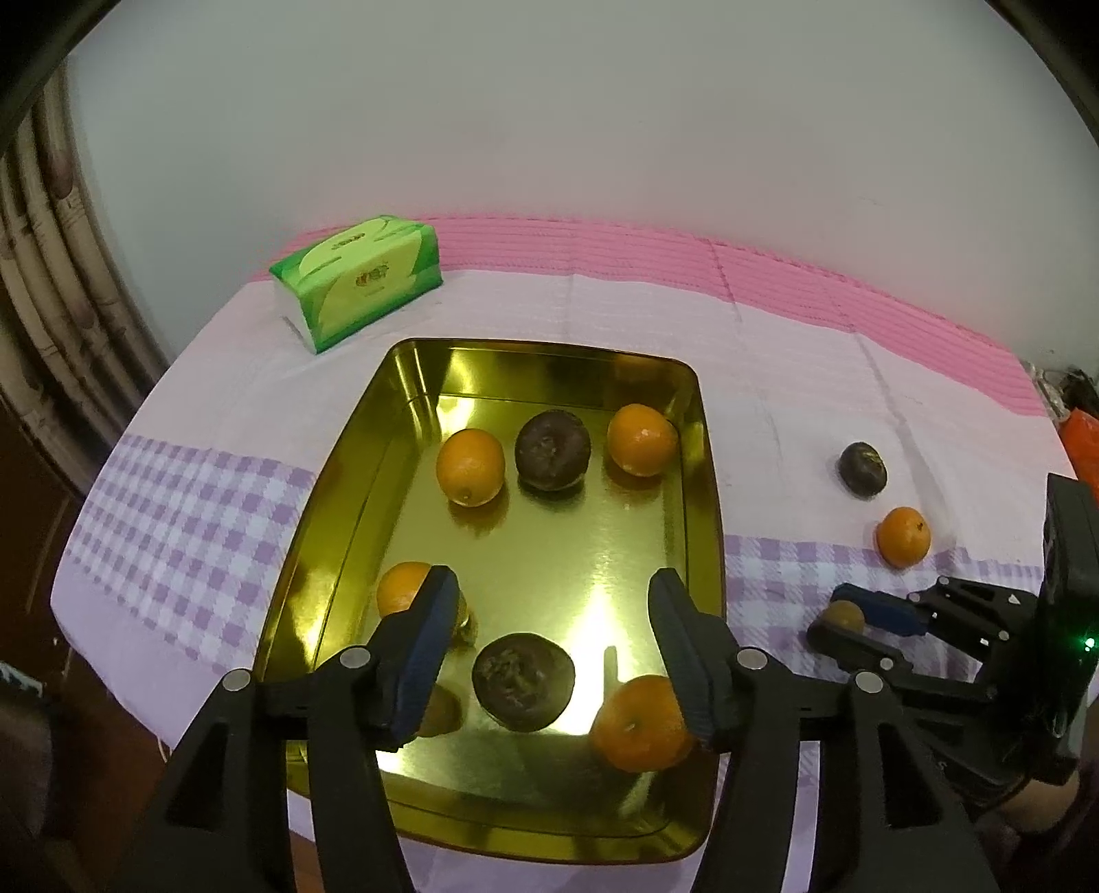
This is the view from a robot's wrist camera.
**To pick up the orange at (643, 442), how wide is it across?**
~38 millimeters

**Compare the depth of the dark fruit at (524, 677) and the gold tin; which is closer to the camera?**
The dark fruit

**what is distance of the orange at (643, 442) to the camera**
~212 millimeters

